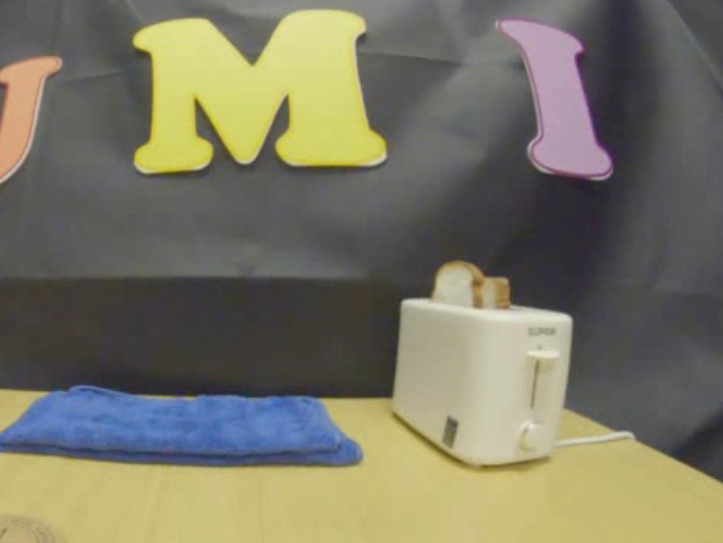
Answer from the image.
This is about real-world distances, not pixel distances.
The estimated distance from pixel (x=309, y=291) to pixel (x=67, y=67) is 22.1 inches.
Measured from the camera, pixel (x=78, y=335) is 23.3 inches away.
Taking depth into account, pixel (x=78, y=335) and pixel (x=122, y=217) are 7.9 inches apart.
